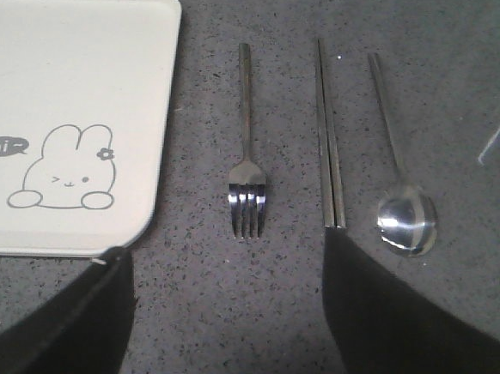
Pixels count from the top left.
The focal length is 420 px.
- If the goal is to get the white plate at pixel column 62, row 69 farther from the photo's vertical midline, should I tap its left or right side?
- Right
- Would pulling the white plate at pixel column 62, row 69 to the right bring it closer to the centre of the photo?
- Yes
